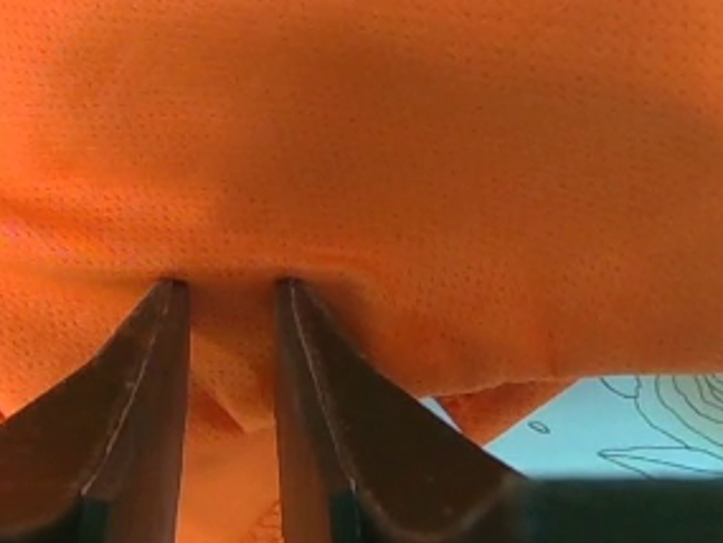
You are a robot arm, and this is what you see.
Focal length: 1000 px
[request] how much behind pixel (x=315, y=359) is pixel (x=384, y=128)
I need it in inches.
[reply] 1 inch
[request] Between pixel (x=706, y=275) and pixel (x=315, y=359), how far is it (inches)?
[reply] 2 inches
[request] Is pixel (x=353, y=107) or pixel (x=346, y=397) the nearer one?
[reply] Pixel (x=346, y=397)
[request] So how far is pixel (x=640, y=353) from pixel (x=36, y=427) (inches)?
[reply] 3 inches
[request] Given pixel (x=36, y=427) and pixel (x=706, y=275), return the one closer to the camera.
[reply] Pixel (x=36, y=427)
